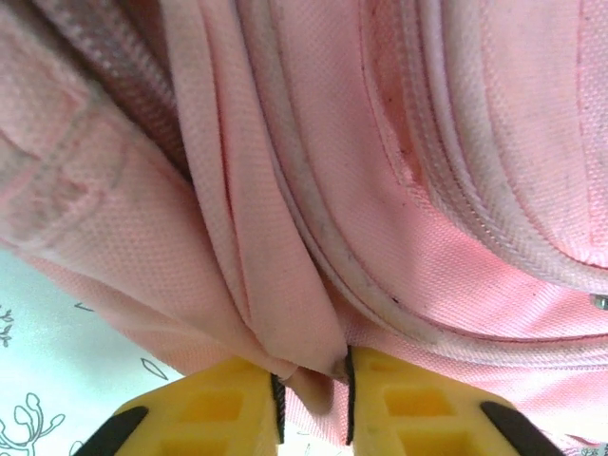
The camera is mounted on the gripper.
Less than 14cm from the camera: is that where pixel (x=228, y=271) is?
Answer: yes
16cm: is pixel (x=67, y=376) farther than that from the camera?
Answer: no
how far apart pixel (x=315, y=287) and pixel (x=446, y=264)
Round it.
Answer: 3cm
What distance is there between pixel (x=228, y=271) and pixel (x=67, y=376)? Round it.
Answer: 7cm
